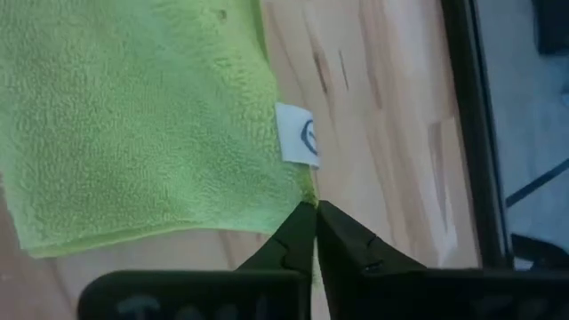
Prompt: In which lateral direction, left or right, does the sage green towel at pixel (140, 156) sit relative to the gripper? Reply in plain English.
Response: Horizontally, the sage green towel at pixel (140, 156) is offset from the gripper to the left.

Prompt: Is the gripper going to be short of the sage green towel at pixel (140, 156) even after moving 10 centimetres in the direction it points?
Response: No.

